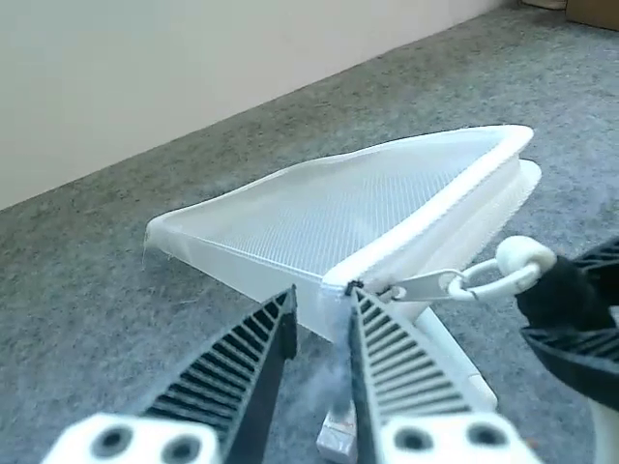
farthest of pixel 583,160 and the pale wall at 146,78 - The pale wall at 146,78.
deeper object, pixel 468,17 vs pixel 142,251 - Pixel 468,17.
pixel 505,353 depth (from camera) - 9.2 inches.
pixel 33,296–the pale wall at 146,78 distance - 8.7 inches.
distance camera to pixel 15,85 - 14.7 inches.
pixel 351,46 rearward offset from pixel 33,296 - 6.9 inches.
estimated 3D distance, pixel 142,251 to pixel 505,353 - 10.5 inches.
